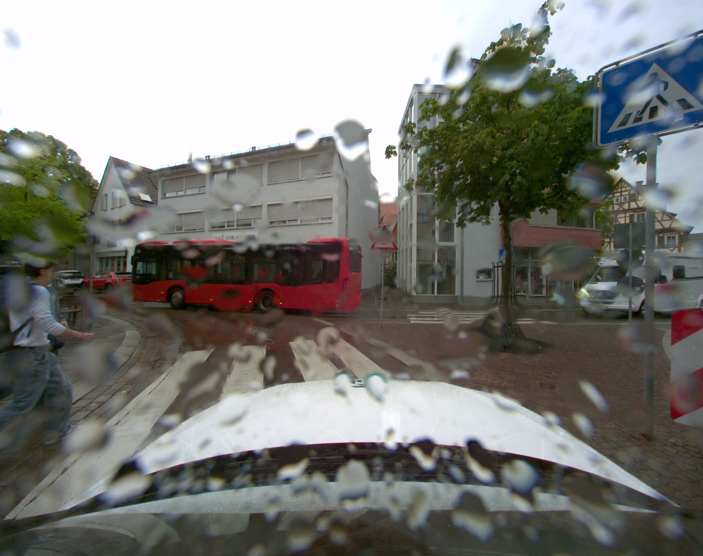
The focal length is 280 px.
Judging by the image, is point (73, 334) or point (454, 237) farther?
point (454, 237)

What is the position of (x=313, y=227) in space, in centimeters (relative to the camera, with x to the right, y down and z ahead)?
(-227, -300, 1657)

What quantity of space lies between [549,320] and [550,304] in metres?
7.78

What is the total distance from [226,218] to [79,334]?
18.3 metres

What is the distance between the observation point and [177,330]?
26.7ft

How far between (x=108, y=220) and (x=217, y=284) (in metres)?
22.6

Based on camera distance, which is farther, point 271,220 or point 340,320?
point 271,220

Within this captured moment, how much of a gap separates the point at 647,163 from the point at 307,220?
51.6 ft

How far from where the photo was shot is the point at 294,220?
57.2ft

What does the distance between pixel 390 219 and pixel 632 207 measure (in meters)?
28.9

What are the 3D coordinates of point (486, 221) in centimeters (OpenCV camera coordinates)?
(403, -168, 810)

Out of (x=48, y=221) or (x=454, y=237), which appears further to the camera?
(x=454, y=237)

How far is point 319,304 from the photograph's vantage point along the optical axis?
34.8 ft

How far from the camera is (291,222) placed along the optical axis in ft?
56.4

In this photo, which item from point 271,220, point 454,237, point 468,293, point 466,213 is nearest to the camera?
point 466,213

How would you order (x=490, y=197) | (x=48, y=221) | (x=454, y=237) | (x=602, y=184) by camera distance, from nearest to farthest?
(x=490, y=197)
(x=602, y=184)
(x=48, y=221)
(x=454, y=237)

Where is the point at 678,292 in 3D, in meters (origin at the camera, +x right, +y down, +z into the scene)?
(13.12, 0.58, 10.72)

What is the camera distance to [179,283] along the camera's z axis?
12.2 m

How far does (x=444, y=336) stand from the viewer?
6.82m

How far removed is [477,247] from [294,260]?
1028cm

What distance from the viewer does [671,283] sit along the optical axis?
10.6m

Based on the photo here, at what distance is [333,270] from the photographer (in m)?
10.5

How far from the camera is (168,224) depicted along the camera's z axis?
2150 cm
